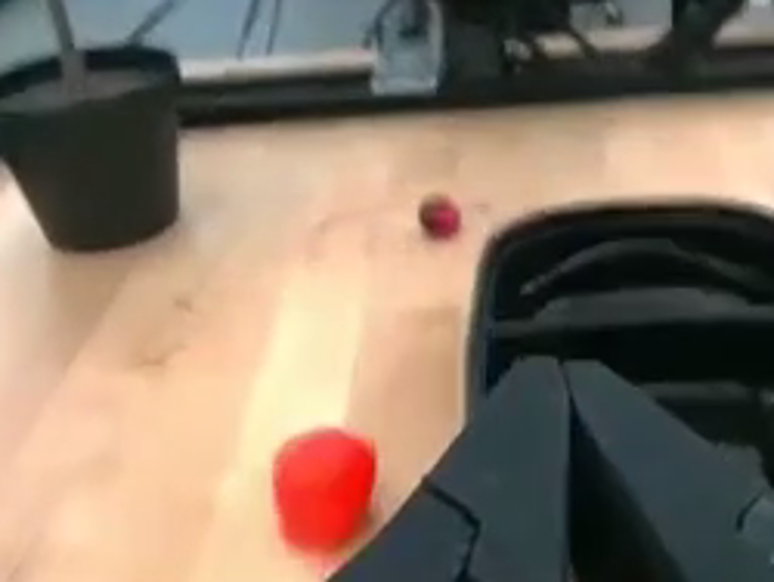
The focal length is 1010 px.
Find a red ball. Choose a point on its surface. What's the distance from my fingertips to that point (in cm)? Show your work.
Where the fingertips would meet: at (571, 412), depth ≈ 11.0 cm
Red ball: at (323, 472), depth ≈ 36.4 cm
Forward = object depth − fingertip depth = 36.4 − 11.0 = 25.4 cm
Right of the fingertips ≈ -6.6 cm
Down from the fingertips ≈ 6.6 cm
Distance = √(forward² + right² + down²) = √(25.4² + (-6.6)² + 6.6²) = 27.1 cm
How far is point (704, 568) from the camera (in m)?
0.063
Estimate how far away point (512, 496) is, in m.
0.073
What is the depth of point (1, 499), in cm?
40.4
